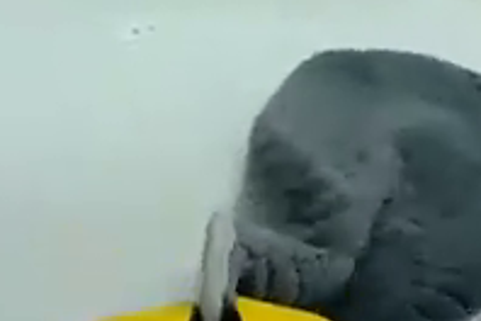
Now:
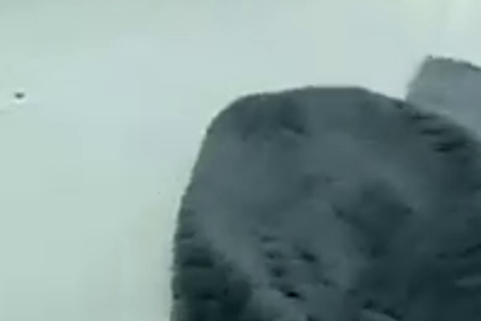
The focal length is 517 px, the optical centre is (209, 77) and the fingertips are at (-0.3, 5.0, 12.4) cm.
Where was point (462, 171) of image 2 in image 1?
out of view
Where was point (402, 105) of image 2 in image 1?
[470, 74]
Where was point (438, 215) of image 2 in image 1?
out of view
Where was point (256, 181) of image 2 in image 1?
[327, 104]
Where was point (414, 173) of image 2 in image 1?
[468, 124]
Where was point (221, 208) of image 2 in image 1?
[293, 118]
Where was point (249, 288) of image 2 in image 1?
[309, 165]
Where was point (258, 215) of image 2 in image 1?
[324, 126]
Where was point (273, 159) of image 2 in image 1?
[344, 92]
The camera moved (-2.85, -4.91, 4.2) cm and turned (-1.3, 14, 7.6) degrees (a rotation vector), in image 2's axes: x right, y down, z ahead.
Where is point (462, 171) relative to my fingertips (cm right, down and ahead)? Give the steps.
Same point in image 1: out of view, so can't triangulate
Depth: about 26.6 cm
Right of the camera: about 14.4 cm
Down from the camera: about 5.4 cm
Offset = (right, down, depth) - fingertips = (14.4, 5.4, 26.6) - (-0.3, 5.0, 12.4) = (14.7, 0.4, 14.2) cm
Is that point where the fingertips would close? no
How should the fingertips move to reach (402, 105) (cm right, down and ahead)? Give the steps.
Same point in image 1: (470, 74)
Lens distortion: too large to triangulate
Depth: about 33.9 cm
Right of the camera: about 13.3 cm
Down from the camera: about 2.0 cm
Offset = (right, down, depth) - fingertips = (13.3, 2.0, 33.9) - (-0.3, 5.0, 12.4) = (13.6, -3.0, 21.5) cm
Is that point where the fingertips would close? no
